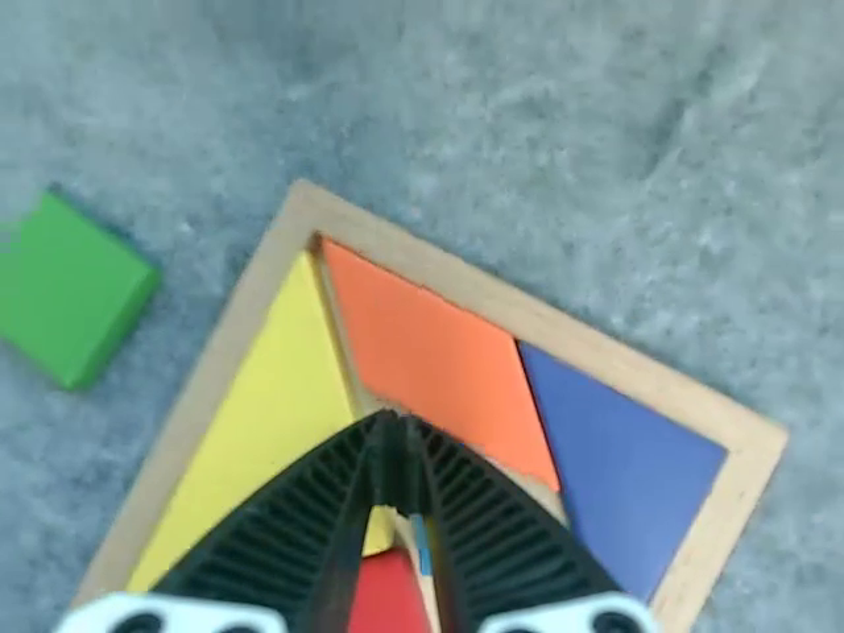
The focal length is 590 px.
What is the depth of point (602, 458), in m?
0.127
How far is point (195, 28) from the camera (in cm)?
15.6
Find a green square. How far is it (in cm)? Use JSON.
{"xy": [74, 289], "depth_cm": 14.5}
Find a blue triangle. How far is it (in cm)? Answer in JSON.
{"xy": [637, 474], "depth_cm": 12.6}
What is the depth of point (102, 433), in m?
0.150
